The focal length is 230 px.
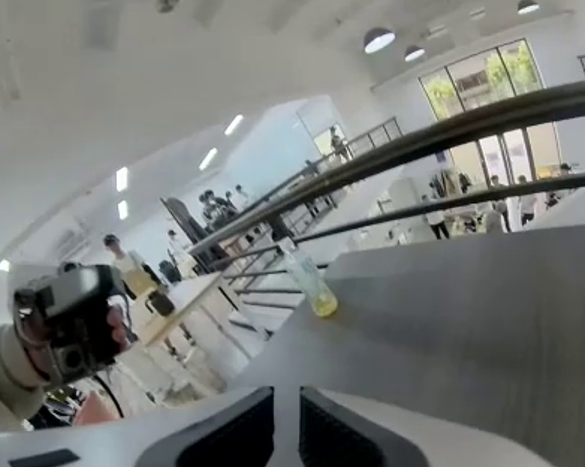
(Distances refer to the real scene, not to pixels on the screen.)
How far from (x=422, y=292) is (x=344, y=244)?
144.86 inches

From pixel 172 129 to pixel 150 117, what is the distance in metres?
0.289

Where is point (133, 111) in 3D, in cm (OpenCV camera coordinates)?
(-168.8, -140.2, 209.6)

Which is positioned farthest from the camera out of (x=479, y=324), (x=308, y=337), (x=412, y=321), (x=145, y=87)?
(x=145, y=87)

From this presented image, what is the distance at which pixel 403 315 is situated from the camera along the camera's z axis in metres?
0.417

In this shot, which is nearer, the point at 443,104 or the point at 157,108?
the point at 157,108

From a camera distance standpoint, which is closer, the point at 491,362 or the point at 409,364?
the point at 491,362

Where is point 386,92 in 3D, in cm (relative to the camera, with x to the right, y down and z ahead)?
(270.3, -422.1, 606.7)

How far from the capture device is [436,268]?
1.574ft

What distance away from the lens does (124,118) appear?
6.648 ft

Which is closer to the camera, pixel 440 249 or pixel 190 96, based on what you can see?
pixel 440 249

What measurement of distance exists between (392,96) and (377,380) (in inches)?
302.51

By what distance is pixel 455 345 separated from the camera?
291 mm

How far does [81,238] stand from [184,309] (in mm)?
5385

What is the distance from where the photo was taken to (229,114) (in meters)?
3.016

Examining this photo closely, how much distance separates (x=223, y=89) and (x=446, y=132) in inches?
129.02

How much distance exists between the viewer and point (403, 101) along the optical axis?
5.985 meters

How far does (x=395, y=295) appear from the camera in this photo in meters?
0.481

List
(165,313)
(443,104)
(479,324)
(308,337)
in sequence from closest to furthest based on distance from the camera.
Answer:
(479,324) < (308,337) < (165,313) < (443,104)

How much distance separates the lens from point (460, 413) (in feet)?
0.635

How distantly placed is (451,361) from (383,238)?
16.770 feet

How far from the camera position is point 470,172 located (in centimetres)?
599.4

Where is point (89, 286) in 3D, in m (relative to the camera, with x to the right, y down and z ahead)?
(-0.173, 0.037, 0.148)
